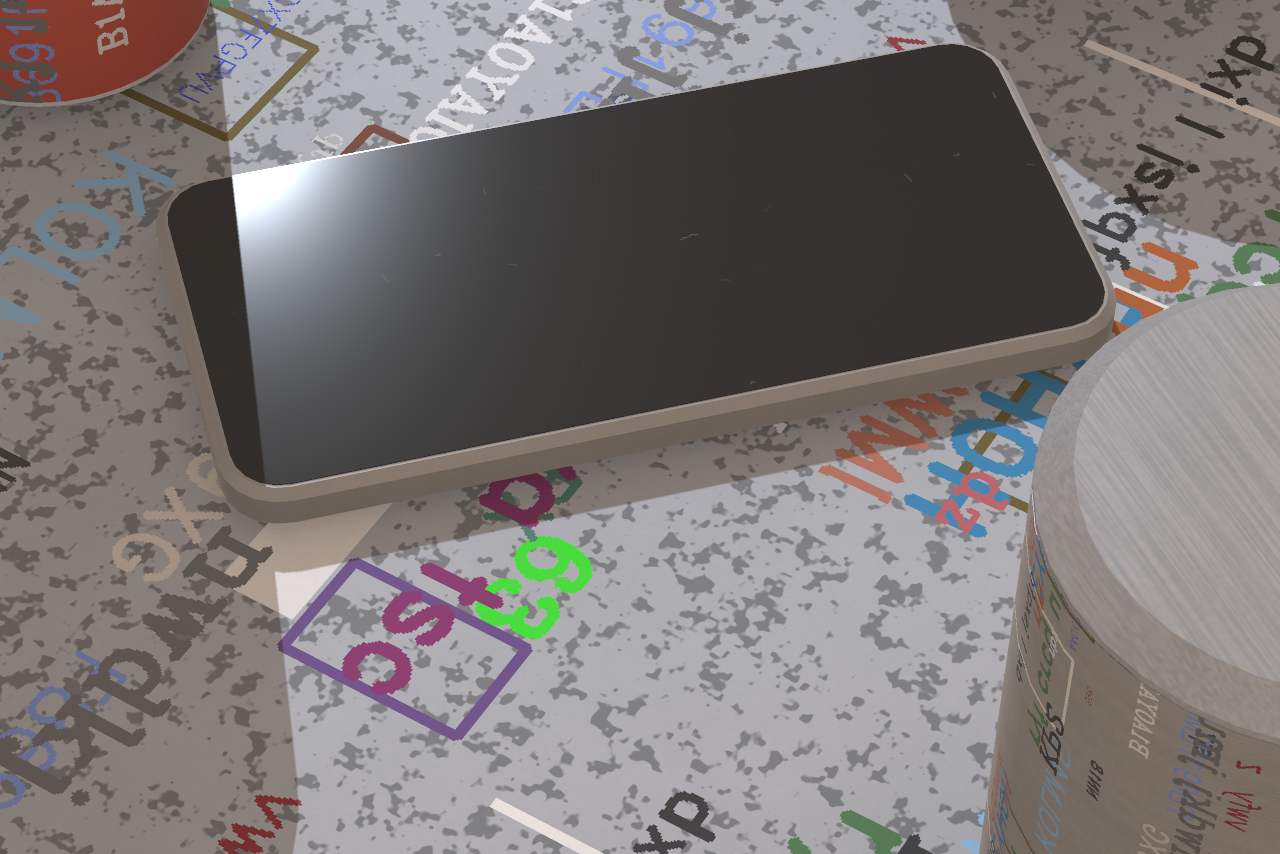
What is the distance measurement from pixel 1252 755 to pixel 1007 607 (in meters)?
0.16

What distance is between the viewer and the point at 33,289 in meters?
0.58

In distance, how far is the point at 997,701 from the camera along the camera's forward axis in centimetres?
53.1

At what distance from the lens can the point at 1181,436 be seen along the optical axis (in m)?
0.40

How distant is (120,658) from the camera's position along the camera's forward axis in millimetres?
534

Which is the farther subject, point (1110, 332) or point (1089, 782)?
point (1110, 332)

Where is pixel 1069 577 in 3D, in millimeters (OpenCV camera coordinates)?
(46, 16, 394)

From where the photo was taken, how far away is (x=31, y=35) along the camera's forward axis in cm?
59.0

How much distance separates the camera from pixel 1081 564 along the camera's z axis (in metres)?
0.39

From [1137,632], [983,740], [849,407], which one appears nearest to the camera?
[1137,632]

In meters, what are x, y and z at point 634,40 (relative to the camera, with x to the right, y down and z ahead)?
(-0.001, -0.065, 0.620)

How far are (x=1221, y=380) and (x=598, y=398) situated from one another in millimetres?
164

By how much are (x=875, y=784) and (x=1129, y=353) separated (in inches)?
4.99

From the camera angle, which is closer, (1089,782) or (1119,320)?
(1089,782)

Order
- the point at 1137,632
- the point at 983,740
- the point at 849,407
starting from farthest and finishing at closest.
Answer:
the point at 849,407
the point at 983,740
the point at 1137,632

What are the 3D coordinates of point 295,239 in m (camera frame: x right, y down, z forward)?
(-0.054, -0.029, 0.578)

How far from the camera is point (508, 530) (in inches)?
21.67

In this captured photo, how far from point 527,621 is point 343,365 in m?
0.05

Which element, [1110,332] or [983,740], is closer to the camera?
[983,740]

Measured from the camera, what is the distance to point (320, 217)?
58.1cm

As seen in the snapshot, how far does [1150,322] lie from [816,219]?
0.556 feet

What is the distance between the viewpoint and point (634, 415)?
55.5 centimetres

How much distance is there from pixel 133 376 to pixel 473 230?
0.06m
